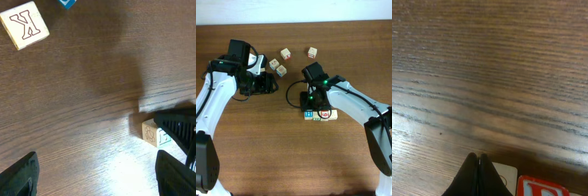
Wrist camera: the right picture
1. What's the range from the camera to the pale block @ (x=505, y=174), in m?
0.107 meters
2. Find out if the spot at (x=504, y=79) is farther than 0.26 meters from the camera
no
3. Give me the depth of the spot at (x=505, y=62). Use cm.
10.2 centimeters
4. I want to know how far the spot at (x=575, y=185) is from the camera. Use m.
0.112 meters
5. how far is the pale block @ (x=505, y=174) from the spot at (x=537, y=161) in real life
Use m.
0.022 meters
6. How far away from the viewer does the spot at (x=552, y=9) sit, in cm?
9.2 centimeters
